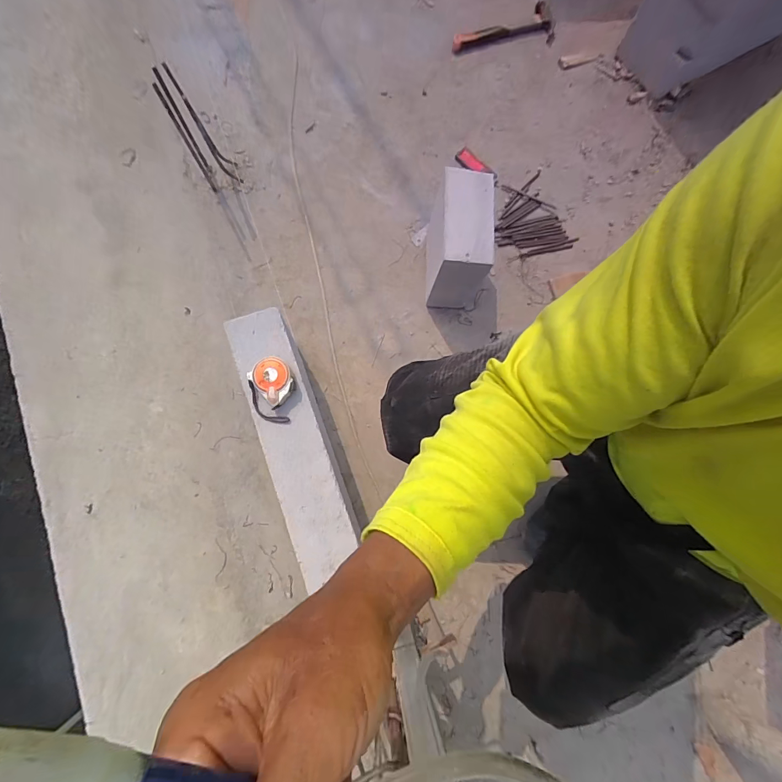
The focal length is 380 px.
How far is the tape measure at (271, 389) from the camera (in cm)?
63.9
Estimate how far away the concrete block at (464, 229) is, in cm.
83.3
